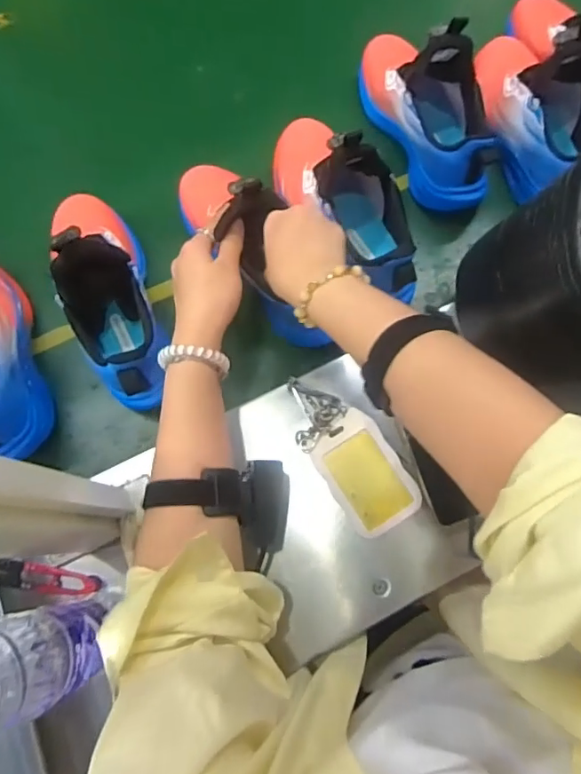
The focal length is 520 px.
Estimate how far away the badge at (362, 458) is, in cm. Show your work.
Edges: (292, 378), (395, 526)
Physical size ≈ 17.0 cm
Size in the image = √((395 - 292)² + (526 - 378)²) = 180 px
Distance from the camera = focal length · physical size / size in the image = 520 · 17.0 / 180 = 49.1 cm
